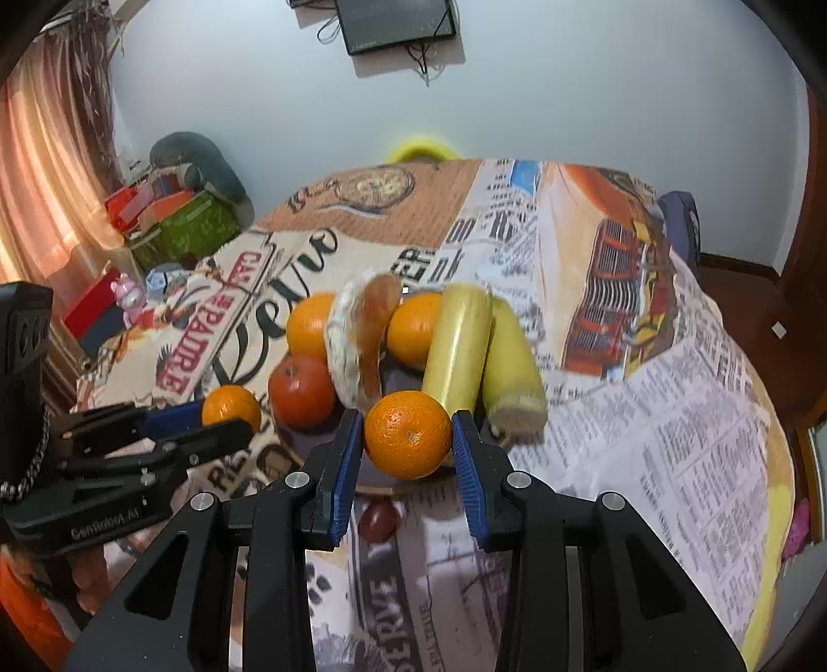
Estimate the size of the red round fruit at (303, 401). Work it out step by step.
Actual size ≈ 5.0 cm
Opposite edges: (290, 355), (311, 427)
Size in the image = sqrt((311 - 290)^2 + (427 - 355)^2) = 75 px
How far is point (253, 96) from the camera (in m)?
0.972
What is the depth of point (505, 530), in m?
0.064
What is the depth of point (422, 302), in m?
0.233
